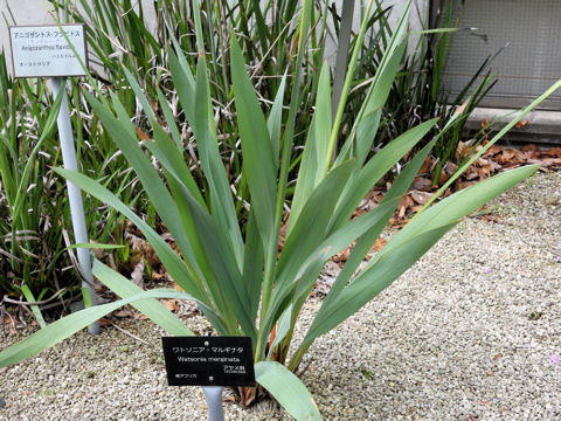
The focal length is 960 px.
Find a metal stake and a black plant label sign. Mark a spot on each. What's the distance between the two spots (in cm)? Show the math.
Metal stake: at (74, 192), depth ≈ 164.8 cm
Black plant label sign: at (208, 360), depth ≈ 130.7 cm
Offset across the image ≈ 34.9 cm
Depth offset = 164.8 − 130.7 = 34.1 cm
Total distance = √(offset across the image² + depth offset²) = √(34.9² + 34.1²) = 48.8 cm
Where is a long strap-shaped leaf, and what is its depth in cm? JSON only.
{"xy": [409, 248], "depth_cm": 128.5}
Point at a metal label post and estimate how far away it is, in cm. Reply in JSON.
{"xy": [56, 68], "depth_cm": 162.7}
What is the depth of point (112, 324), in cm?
172.5
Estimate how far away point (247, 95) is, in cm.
126.5
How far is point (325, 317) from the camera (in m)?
1.38
